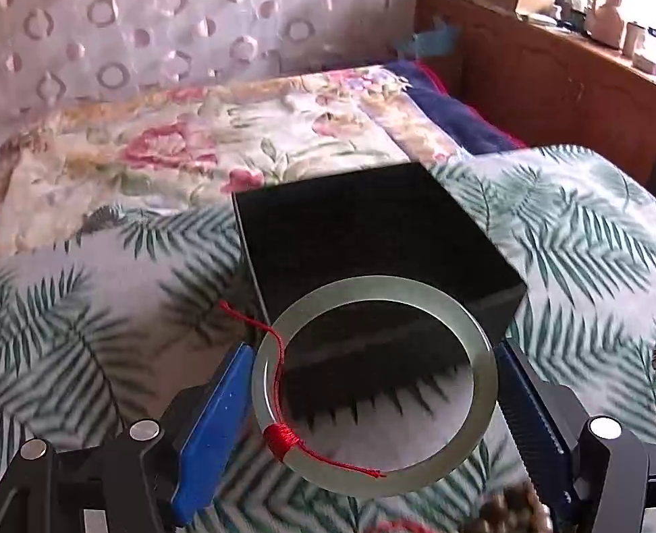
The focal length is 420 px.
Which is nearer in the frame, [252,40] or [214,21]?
[214,21]

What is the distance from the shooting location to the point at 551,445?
7.1 cm

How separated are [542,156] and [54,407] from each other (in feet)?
1.603

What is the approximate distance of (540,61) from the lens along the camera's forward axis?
1303 mm

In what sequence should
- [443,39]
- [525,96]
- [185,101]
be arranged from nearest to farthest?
1. [185,101]
2. [525,96]
3. [443,39]

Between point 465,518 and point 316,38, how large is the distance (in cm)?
211.5

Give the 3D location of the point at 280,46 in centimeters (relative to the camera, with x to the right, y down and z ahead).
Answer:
(-26.0, -108.0, 184.3)

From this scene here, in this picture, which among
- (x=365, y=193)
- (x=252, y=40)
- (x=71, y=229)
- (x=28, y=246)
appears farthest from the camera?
(x=252, y=40)

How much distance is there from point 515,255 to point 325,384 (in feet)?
0.617

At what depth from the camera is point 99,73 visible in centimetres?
159.0

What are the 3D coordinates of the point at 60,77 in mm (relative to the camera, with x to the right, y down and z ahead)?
(-1298, -847, 1514)

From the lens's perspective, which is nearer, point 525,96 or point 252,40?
point 525,96

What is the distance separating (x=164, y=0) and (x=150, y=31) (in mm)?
158

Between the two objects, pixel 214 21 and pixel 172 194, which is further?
pixel 214 21

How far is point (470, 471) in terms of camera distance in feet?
0.590

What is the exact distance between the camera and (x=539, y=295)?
0.261 metres

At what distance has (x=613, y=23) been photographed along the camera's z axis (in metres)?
1.099

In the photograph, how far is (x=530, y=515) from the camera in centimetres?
15.3

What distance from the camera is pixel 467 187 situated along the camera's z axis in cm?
35.1

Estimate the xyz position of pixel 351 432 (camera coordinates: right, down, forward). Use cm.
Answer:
(1.0, 8.5, 19.9)

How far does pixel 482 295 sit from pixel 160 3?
193.9 cm

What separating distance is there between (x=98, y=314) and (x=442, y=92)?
1.318 metres

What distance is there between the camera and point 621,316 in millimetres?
243
